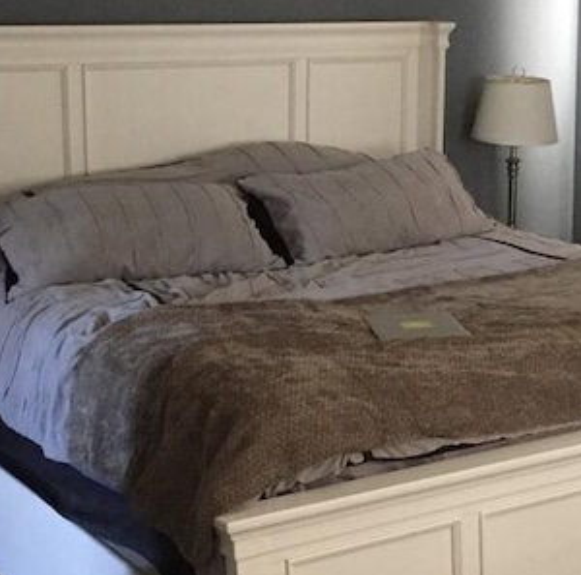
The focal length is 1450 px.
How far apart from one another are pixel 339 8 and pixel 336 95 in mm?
287

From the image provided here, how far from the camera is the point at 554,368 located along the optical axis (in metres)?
2.99

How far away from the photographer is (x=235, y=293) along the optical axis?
12.0 feet

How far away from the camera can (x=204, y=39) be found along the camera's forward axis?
14.5 ft

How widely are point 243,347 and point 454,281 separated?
0.95 m

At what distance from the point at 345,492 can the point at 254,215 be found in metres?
1.62

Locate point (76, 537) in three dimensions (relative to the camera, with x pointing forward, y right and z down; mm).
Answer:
(3190, -465, 544)

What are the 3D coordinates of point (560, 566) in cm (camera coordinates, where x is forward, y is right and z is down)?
(298, 56, 58)

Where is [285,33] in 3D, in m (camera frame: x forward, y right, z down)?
(4.56, -0.01, -0.79)

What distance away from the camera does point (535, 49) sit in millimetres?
5127

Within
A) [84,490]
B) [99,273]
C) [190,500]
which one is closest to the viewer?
[190,500]

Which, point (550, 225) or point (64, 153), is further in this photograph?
point (550, 225)

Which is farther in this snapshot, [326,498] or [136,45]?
[136,45]

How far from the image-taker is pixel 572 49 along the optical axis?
5.21m

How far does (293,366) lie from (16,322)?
3.08 feet

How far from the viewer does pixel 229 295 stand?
3.63m

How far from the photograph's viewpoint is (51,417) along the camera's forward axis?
319cm

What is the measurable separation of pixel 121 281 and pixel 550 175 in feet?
6.86

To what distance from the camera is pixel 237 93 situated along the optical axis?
14.8 ft

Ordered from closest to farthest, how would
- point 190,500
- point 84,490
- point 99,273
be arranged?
point 190,500, point 84,490, point 99,273

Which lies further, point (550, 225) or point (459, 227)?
point (550, 225)

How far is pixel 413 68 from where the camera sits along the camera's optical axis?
190 inches

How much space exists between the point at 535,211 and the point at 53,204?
81.6 inches
